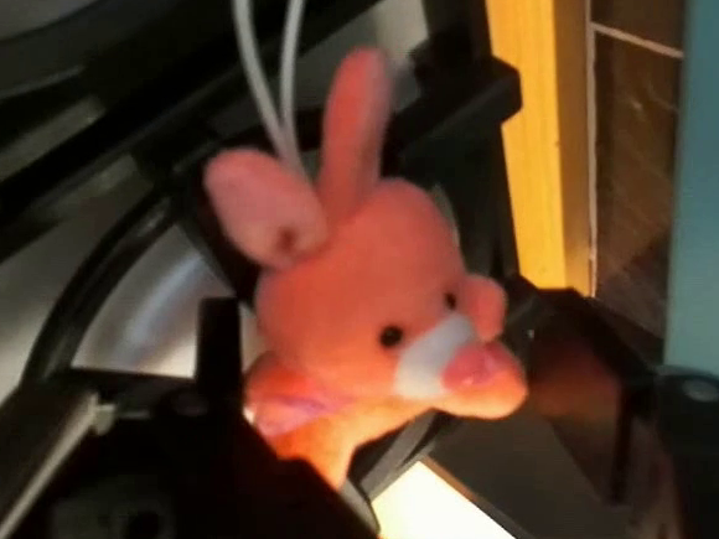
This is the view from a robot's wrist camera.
Estimate the camera's range to the surface at 211,243. Report lengths in millimetres. 147 millimetres
Could you work out the distance between the surface at 705,319 and the surface at 109,99 (millimetres)? 152 millimetres
Which is the more faraway one, the surface at 705,319 or the surface at 109,99? the surface at 705,319
How do the surface at 53,317 and the surface at 469,174 compare, which is closer to the camera? the surface at 53,317
For this image, is the surface at 704,420 less than 60 millimetres away from the camera? (Y/N) N
What's the spatial distance between the surface at 469,174 and the surface at 53,317 (millimetres)? 83 millimetres
how far the surface at 211,243 from the surface at 704,420
Report lengths in millimetres. 76 millimetres
how far away is the surface at 614,441 from the camera in this shot
Report lengths in millimetres. 136 millimetres
